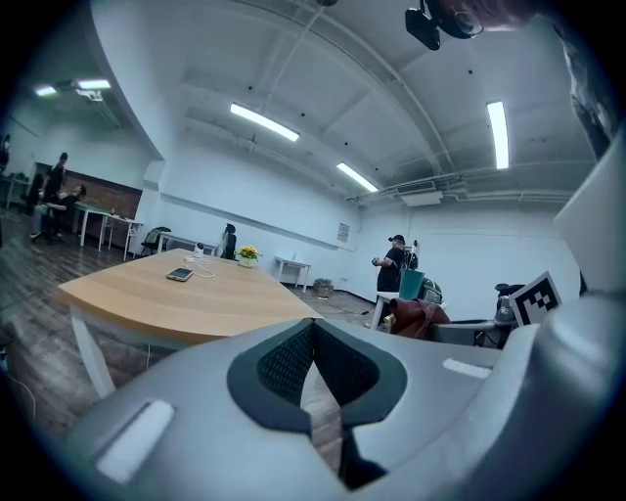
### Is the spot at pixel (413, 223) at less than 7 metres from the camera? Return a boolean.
True

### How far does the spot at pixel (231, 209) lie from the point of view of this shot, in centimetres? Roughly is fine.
293 centimetres.

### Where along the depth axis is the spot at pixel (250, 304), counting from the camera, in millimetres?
465 millimetres.

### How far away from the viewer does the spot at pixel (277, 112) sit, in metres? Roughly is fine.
2.00 metres.

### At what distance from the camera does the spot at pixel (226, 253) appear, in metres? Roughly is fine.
2.55 metres.

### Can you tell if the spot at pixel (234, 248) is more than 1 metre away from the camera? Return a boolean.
True

